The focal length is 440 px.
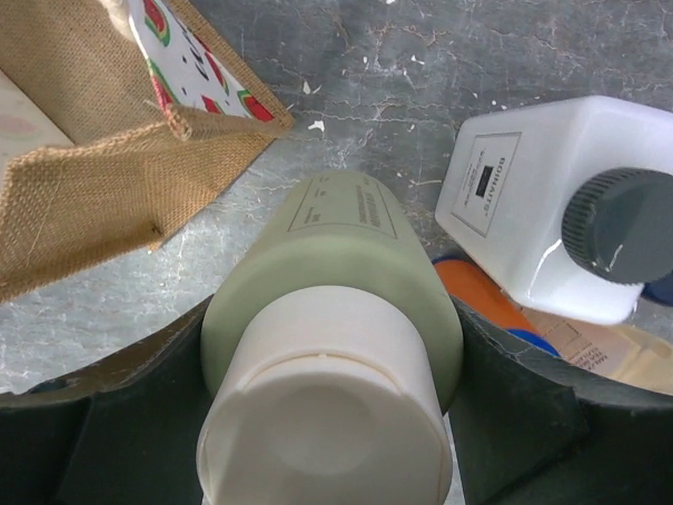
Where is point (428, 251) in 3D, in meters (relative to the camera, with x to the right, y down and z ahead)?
(0.067, 0.000, 0.317)

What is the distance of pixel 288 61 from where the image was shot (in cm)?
28.7

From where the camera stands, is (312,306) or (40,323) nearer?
(312,306)

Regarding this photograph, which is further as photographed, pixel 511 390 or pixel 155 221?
pixel 155 221

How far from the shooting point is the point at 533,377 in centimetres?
7.9

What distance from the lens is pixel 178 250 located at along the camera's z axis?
12.68 inches

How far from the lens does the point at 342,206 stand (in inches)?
5.14

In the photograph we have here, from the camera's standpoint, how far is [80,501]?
0.211 feet

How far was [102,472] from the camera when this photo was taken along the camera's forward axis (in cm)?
6.6

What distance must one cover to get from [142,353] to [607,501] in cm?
8.8

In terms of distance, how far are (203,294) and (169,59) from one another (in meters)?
0.198

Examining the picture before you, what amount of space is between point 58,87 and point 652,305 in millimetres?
453

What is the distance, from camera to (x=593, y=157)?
13.8 cm

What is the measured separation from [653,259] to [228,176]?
24.9 cm

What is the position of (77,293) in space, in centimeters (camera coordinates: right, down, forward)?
(-20.1, 3.1, 33.4)

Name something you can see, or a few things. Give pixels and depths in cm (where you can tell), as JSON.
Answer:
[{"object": "white bottle", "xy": [561, 203], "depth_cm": 14.3}, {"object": "orange bottle", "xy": [488, 303], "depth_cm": 24.8}, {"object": "clear yellowish bottle", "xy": [639, 364]}, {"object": "pale green bottle", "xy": [336, 291], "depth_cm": 9.6}]

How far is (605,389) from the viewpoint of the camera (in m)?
0.072

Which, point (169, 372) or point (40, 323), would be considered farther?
point (40, 323)
